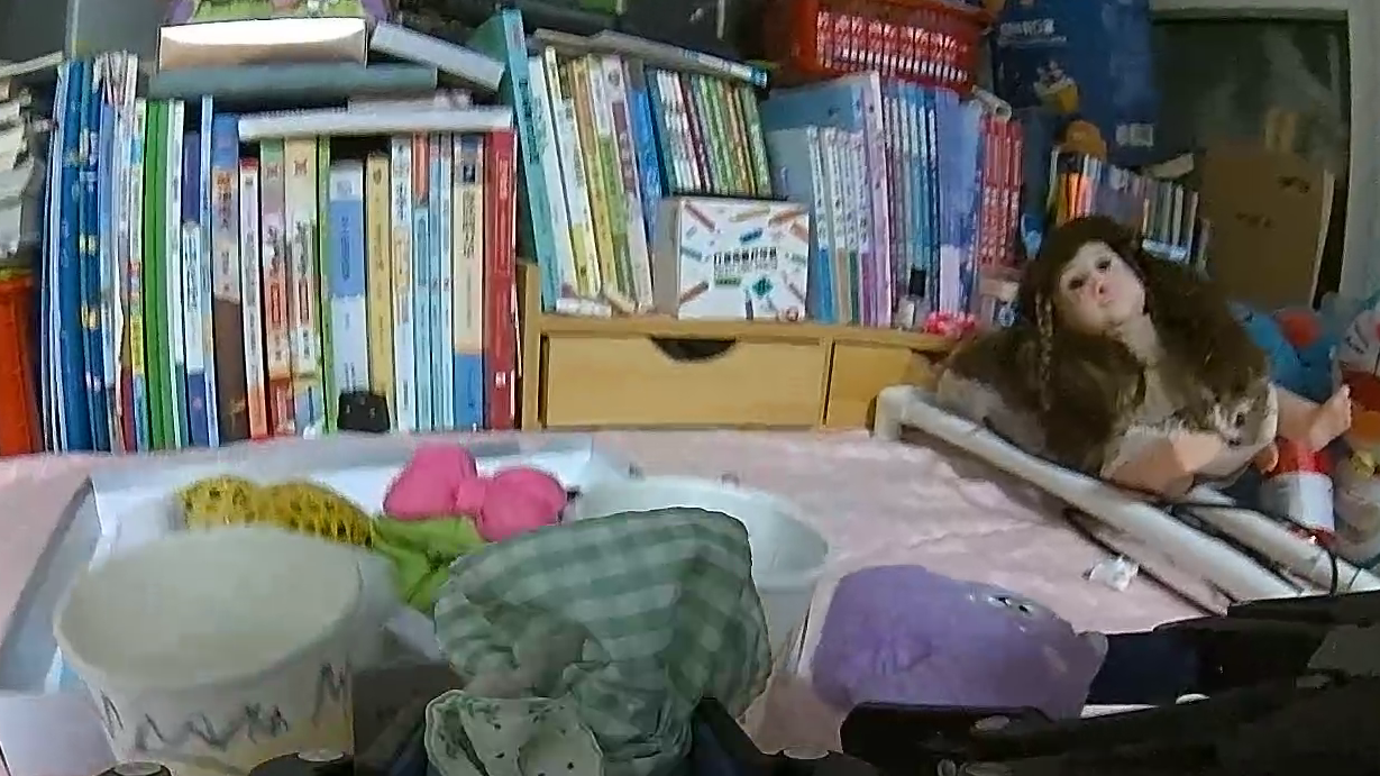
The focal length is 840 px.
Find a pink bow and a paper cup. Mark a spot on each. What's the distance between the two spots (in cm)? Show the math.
Pink bow: pixel (508, 503), depth ≈ 30.3 cm
Paper cup: pixel (146, 636), depth ≈ 17.4 cm
Gap in the image plane ≈ 8.1 cm
Depth gap = 30.3 - 17.4 = 12.9 cm
Straight-line distance = √(gap in the image plane² + depth gap²) = √(8.1² + 12.9²) = 15.2 cm
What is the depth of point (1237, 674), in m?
0.158
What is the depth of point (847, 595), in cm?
21.6
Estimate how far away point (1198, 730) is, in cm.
10.3
